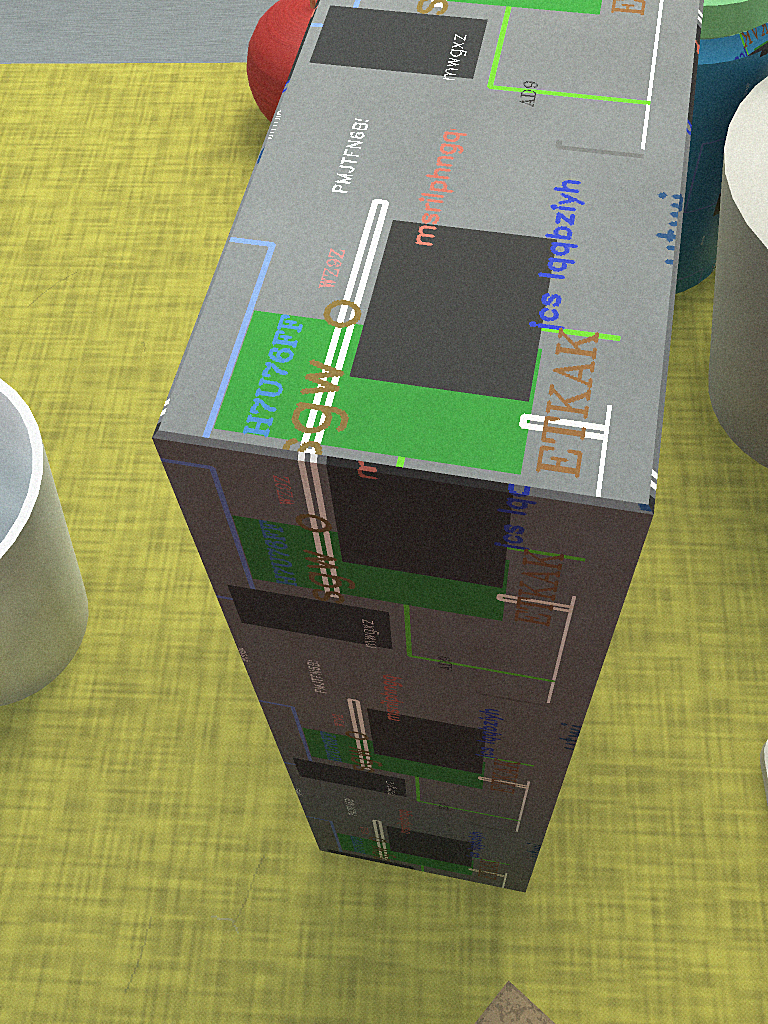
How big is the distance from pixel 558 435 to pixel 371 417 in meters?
0.024

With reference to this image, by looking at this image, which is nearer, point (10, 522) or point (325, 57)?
point (325, 57)

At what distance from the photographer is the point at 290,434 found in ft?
0.448

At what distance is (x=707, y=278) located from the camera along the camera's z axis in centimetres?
44.1

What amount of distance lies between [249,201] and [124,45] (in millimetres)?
2018

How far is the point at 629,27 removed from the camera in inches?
6.84

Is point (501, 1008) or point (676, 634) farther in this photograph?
point (676, 634)

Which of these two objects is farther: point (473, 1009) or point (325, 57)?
point (473, 1009)

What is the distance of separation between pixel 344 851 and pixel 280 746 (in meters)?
0.095

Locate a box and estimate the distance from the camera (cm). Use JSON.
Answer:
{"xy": [440, 405], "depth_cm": 13.8}

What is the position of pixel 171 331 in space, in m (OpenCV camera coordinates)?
(-0.086, -0.073, 0.440)

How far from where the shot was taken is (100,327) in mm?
443

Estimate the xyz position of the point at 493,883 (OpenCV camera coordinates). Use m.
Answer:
(0.032, 0.110, 0.321)

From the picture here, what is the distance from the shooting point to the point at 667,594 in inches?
14.60

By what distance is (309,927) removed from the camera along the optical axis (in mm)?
321

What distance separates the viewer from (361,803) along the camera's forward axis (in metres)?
0.273

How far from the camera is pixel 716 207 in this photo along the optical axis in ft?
1.297

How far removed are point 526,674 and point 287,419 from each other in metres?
0.067
